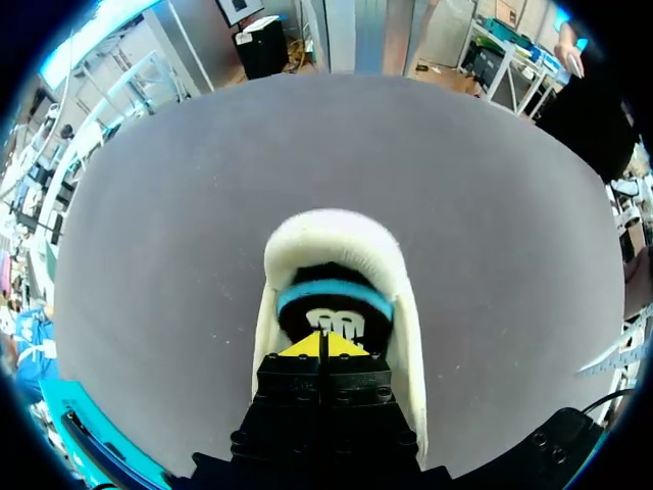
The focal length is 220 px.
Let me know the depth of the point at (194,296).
Depth: 0.182 m.
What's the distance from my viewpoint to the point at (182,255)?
Somewhere near 0.195 m.
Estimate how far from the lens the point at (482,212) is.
About 0.179 m from the camera.
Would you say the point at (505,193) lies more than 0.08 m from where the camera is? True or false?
True
